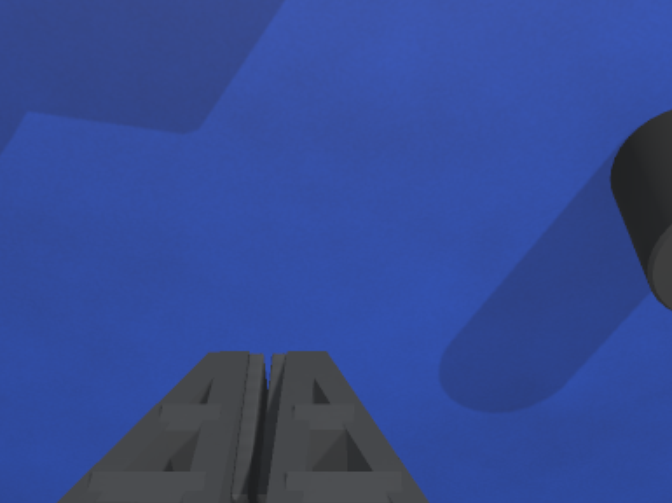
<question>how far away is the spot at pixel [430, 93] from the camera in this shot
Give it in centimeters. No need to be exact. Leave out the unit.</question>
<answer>16</answer>
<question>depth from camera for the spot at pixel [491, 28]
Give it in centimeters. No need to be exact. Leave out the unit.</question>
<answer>15</answer>
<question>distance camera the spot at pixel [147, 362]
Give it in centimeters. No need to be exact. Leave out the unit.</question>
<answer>20</answer>
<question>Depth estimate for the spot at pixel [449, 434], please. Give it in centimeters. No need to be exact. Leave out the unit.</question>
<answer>22</answer>
